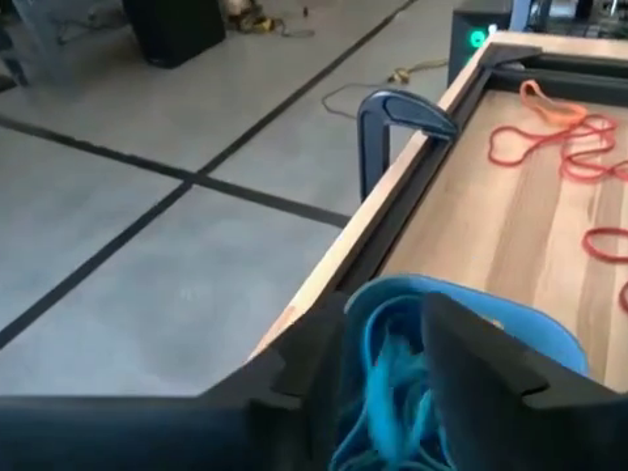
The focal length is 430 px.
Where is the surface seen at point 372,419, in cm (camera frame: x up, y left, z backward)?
(-7.5, -2.4, -17.0)

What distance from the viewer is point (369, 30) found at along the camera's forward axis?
10.170 feet

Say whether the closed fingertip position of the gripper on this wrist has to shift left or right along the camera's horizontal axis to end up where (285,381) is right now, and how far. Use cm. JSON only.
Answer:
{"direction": "left", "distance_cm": 2.3}

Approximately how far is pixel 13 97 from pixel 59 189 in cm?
140.0

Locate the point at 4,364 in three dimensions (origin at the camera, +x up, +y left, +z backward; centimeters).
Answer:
(-39.6, 94.4, -136.8)

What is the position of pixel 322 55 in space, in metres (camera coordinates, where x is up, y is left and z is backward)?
(1.214, -0.063, -2.871)

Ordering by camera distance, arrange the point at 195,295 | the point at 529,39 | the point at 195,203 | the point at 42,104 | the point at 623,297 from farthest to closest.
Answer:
the point at 42,104
the point at 195,203
the point at 195,295
the point at 529,39
the point at 623,297

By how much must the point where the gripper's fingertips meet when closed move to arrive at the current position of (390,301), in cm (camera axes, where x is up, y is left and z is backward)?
(-1.2, -1.8, -9.3)

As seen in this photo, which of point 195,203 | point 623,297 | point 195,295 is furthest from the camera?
point 195,203

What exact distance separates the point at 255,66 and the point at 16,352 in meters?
2.170

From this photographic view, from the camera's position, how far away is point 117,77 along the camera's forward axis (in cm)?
298.9

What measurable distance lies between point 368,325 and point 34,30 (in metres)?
3.388

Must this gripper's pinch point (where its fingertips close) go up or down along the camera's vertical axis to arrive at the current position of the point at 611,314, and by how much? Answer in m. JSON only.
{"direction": "down", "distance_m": 0.027}

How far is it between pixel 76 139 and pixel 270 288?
5.474 ft

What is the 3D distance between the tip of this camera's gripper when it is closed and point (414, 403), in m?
0.095

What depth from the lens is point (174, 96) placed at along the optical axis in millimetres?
2670

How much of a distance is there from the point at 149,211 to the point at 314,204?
0.701 m

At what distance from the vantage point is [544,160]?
353mm

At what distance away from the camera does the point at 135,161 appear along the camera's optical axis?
2160 millimetres

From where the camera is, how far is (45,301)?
1541 millimetres

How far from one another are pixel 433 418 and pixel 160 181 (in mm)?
1997

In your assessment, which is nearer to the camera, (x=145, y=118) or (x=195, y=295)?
(x=195, y=295)

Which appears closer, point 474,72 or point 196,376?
point 474,72

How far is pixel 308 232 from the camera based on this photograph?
1609mm

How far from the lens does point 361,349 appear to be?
0.611 feet

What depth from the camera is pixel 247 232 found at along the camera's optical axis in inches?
65.18
